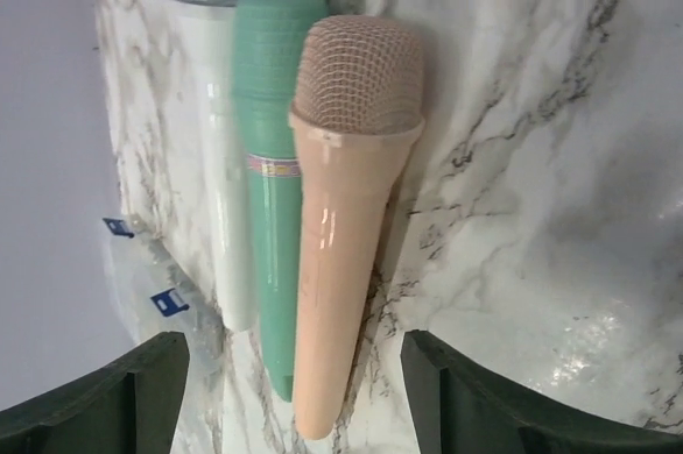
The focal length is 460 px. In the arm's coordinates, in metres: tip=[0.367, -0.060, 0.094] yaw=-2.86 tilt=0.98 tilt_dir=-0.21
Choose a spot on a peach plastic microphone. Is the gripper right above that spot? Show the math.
Peach plastic microphone: pixel (339, 233)
Where the gripper would land: (448, 276)
Gap right in the picture: about -0.032 m
Gap up in the picture: about 0.018 m
Picture right, in the arm's axes = (cos(yaw), sin(yaw)) = (cos(-2.86), sin(-2.86)) = (-0.961, -0.278)
Picture up, in the arm's axes = (-sin(yaw), cos(yaw)) = (0.278, -0.961)
Move = gap right * picture right + gap up * picture up = -0.032 * (-0.961, -0.278) + 0.018 * (0.278, -0.961) = (0.036, -0.008) m
Target = tip + move = (0.367, -0.060) + (0.036, -0.008) = (0.403, -0.068) m
Length of the move = sqrt(0.036^2 + (-0.008)^2) = 0.037 m
Lined up (within 0.02 m)? 0.037 >= 0.02, so no
